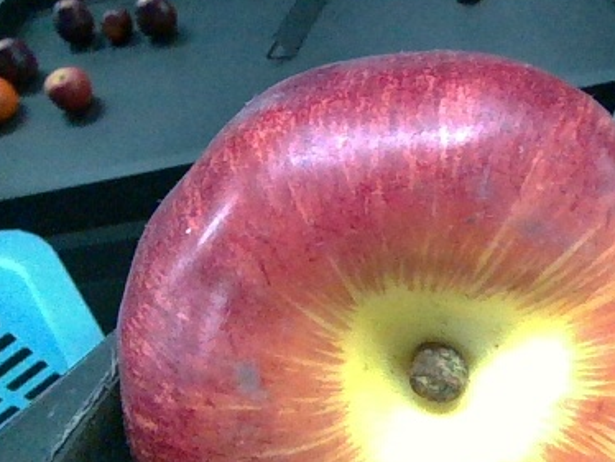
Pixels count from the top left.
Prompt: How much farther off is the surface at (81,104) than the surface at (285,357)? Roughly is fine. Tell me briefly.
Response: I'd say 1058 millimeters.

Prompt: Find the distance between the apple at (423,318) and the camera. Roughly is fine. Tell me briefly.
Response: Close to 70 millimeters.

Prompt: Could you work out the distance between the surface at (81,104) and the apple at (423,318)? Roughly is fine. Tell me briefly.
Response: It's about 1150 millimeters.

